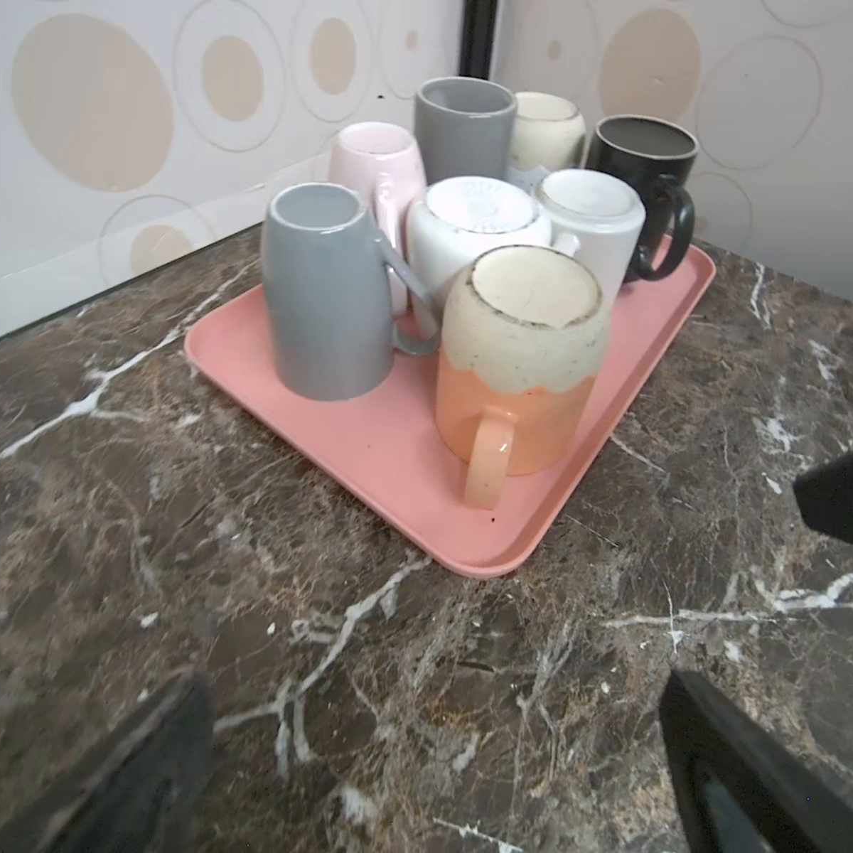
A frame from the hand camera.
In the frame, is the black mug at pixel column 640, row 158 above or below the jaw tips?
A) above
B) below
A)
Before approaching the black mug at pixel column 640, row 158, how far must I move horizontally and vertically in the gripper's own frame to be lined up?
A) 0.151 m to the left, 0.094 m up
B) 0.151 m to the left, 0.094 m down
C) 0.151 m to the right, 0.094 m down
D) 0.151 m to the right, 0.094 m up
D)
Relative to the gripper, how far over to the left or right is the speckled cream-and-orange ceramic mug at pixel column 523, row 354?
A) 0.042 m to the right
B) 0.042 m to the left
A)
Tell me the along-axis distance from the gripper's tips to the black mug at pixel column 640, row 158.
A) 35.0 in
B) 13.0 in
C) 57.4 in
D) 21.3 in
B)
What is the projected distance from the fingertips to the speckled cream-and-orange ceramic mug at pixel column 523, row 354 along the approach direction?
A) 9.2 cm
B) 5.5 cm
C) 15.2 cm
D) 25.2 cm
C)
